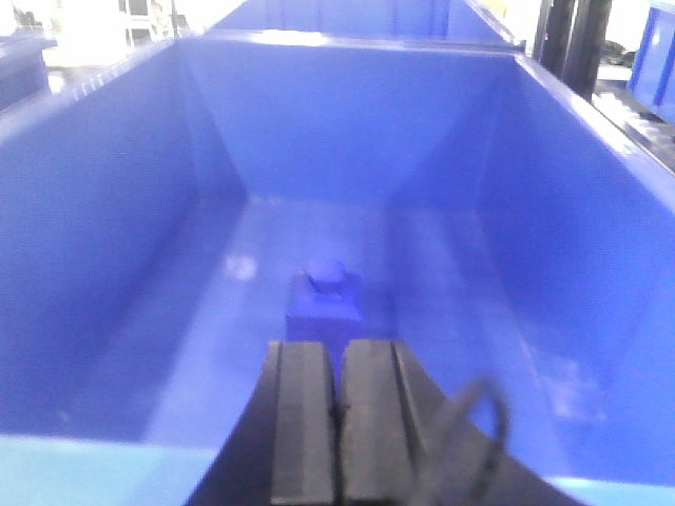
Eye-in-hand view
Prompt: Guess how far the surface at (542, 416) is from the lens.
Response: Depth: 33.6 cm.

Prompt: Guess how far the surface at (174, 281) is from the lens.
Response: Depth: 44.7 cm.

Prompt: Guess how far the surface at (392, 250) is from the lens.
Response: Depth: 50.4 cm.

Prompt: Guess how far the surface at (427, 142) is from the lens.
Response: Depth: 54.3 cm.

